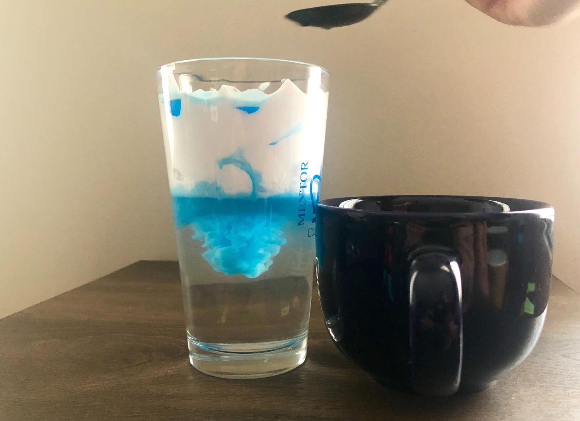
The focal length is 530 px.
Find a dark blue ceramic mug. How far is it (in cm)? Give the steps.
Position in the image: (434, 286)
Edges: (318, 279), (547, 292)
Size in pixels = sqrt((547 - 318)^2 + (292 - 279)^2) = 229 px
True size: about 9.6 cm
Distance = focal length * true size / size in pixels = 530 * 9.6 / 229 = 22.2 cm
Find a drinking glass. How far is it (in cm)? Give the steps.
Position in the image: (245, 206)
Edges: (241, 58), (248, 375)
Size in pixels = sqrt((248 - 241)^2 + (375 - 58)^2) = 317 px
True size: about 16.7 cm
Distance = focal length * true size / size in pixels = 530 * 16.7 / 317 = 27.9 cm
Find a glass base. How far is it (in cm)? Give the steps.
Position in the image: (248, 357)
Edges: (190, 359), (306, 356)
Size in pixels = sqrt((306 - 190)^2 + (359 - 356)^2) = 116 px
True size: about 6.1 cm
Distance = focal length * true size / size in pixels = 530 * 6.1 / 116 = 27.9 cm
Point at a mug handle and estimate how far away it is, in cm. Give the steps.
Position in the image: (435, 322)
Edges: (434, 247), (437, 395)
Size in pixels = sqrt((437 - 434)^2 + (395 - 247)^2) = 148 px
True size: about 5.9 cm
Distance = focal length * true size / size in pixels = 530 * 5.9 / 148 = 21.1 cm
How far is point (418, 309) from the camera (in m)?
0.212
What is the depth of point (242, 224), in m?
0.274
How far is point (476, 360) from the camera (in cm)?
22.1
